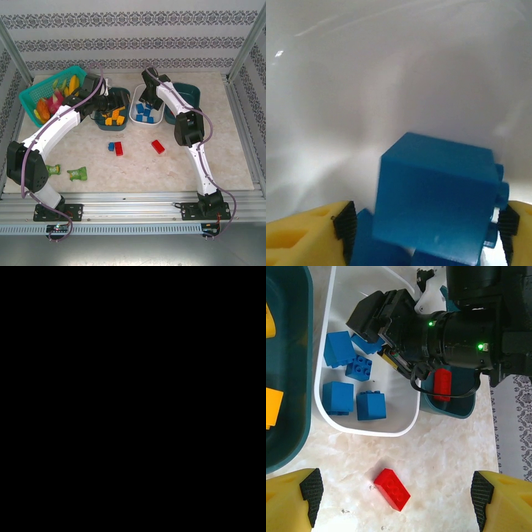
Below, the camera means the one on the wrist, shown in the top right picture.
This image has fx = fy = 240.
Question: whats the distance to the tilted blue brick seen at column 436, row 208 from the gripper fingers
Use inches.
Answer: 0.7 in

